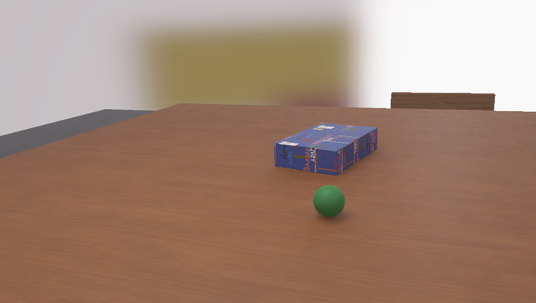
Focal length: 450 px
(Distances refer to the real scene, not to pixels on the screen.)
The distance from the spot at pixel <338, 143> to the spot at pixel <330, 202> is 22 centimeters.
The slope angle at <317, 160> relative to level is 90 degrees.
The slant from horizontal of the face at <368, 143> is 90 degrees.
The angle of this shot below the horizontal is 15 degrees.
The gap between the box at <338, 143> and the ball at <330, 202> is 14 centimeters.
